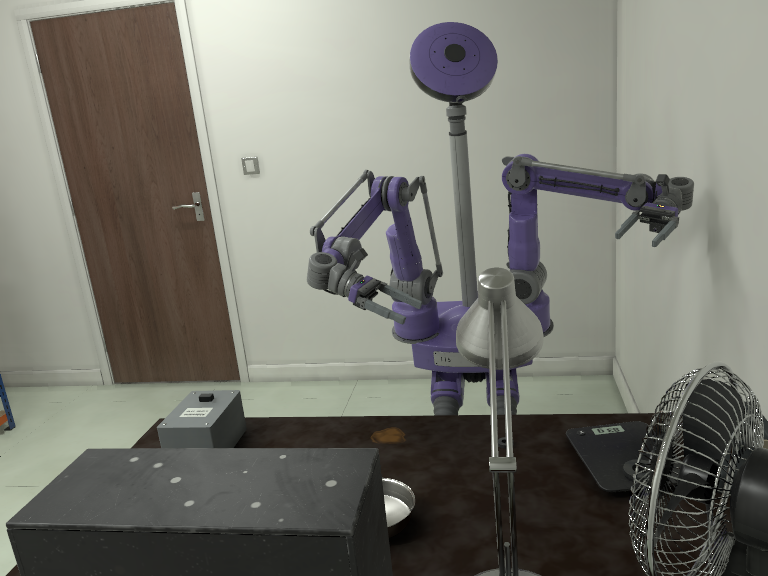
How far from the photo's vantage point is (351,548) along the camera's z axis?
2.200 ft

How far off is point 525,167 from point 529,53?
1.385m

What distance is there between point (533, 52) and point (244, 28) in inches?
53.53

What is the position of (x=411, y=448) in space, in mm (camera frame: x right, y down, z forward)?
(57, 335, 1375)

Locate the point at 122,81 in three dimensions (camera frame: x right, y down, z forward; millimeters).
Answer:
(-1314, -1038, 3309)

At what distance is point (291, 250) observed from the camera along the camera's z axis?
3.437 meters

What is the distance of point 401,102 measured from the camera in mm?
3123

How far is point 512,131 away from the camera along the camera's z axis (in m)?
3.083

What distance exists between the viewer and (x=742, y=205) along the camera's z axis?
1490 mm

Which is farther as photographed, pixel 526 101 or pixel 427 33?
pixel 526 101

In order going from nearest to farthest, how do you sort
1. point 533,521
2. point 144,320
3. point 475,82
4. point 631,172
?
point 533,521 → point 475,82 → point 631,172 → point 144,320

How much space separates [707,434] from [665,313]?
1.614m

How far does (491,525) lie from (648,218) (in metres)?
0.927

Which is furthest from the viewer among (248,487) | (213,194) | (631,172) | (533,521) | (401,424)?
(213,194)

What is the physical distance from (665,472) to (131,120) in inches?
126.95

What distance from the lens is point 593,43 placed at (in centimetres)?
291.6

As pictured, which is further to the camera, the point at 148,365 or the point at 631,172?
the point at 148,365

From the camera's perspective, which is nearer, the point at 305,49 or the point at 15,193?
the point at 305,49

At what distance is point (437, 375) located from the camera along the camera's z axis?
7.277 feet

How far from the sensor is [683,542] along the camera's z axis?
1030mm

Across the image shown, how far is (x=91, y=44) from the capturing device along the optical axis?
3.277m

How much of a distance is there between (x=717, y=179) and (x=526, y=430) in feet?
2.706

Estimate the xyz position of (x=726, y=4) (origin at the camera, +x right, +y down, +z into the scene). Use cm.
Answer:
(79.7, -66.0, 153.3)
